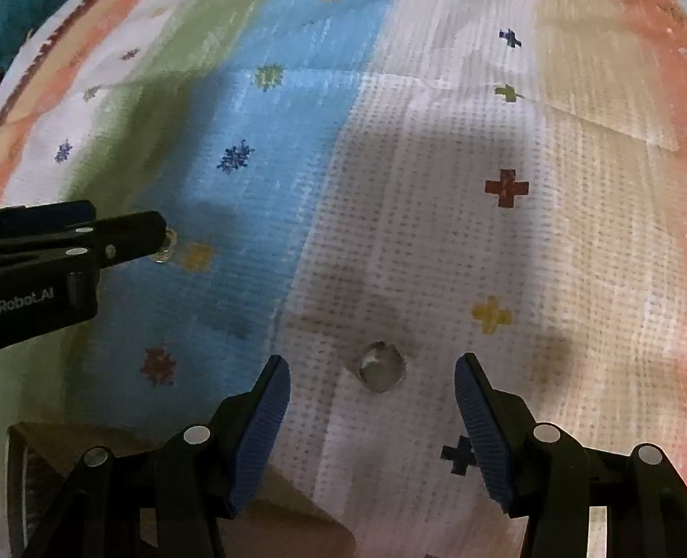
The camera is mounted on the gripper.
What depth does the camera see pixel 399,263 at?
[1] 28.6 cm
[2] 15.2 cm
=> [2] 15.2 cm
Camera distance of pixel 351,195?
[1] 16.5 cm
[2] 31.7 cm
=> [1] 16.5 cm
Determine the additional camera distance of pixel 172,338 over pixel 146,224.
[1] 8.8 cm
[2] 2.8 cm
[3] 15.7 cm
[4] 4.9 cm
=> [2] 2.8 cm
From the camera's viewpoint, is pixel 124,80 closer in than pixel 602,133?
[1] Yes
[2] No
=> [2] No
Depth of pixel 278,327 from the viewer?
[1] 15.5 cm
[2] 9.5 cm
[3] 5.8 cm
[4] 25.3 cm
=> [1] 15.5 cm
